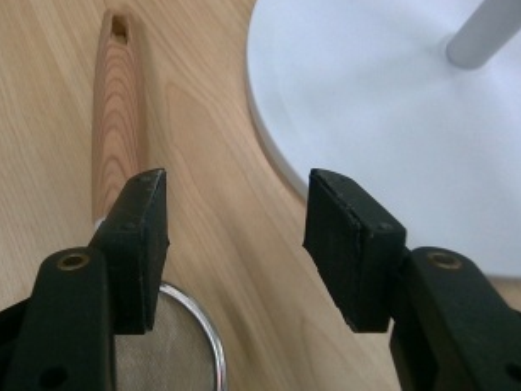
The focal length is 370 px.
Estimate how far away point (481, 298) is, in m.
0.058
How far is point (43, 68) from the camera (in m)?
0.195
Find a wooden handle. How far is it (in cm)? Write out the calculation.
Pixel: (117, 114)
Edges: (94, 115), (143, 115)
Apparent size = 143 - 94 = 49 px
Real size ≈ 2.1 cm
Depth = focal length * real size / apparent size = 370 * 2.1 / 49 = 15.9 cm
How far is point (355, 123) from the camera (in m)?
0.166
